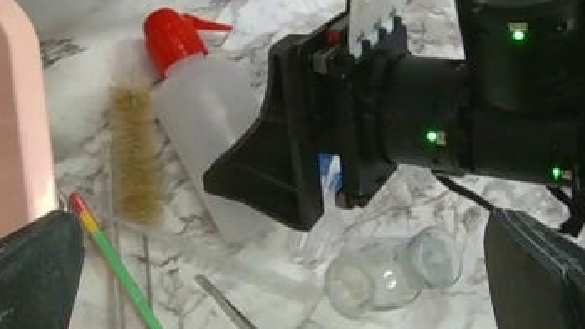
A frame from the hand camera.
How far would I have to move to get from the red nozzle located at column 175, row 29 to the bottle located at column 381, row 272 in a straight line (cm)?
Approx. 20.3 centimeters.
